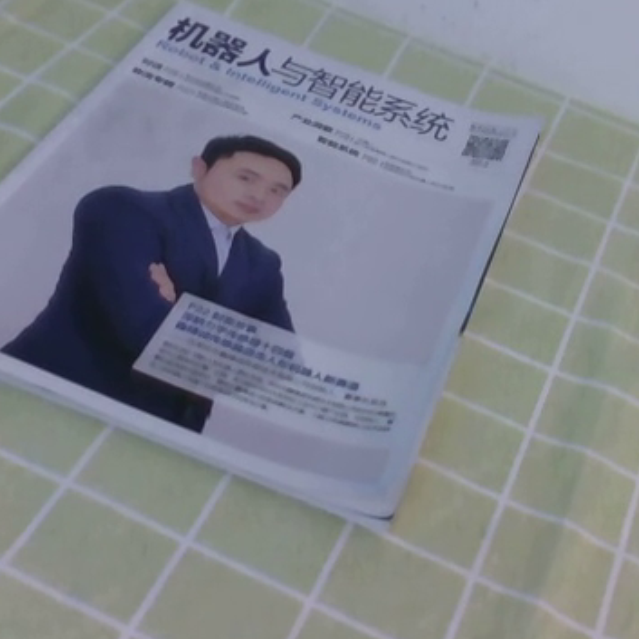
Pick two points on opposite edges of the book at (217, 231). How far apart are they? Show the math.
Actual span ~ 21.2 cm
Opposite edges: (24, 158), (464, 326)
Span in the image = sqrt((464 - 24)**2 + (326 - 158)**2) = 471 px
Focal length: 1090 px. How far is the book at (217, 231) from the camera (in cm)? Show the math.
Distance from the camera = focal length * actual span / span in the image = 1090 * 21.2 / 471 = 49.1 cm
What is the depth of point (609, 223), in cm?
55.6
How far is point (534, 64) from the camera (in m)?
0.62
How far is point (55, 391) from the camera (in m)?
0.42
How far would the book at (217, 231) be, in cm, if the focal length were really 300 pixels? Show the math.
Distance from the camera = focal length * actual span / span in the image = 300 * 21.2 / 471 = 13.5 cm
